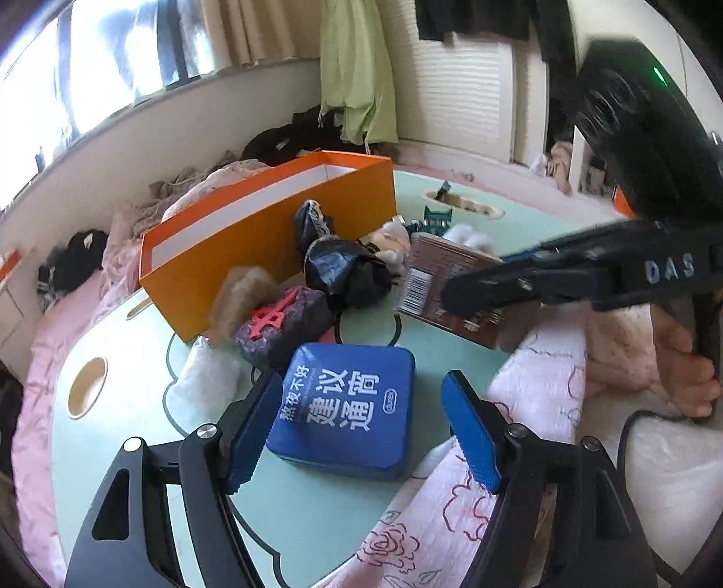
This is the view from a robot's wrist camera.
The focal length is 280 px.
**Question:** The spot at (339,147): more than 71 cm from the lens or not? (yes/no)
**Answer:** yes

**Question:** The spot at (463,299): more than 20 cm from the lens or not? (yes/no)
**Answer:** no

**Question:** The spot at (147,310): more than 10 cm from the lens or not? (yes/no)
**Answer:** yes

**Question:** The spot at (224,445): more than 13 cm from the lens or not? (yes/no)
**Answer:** no

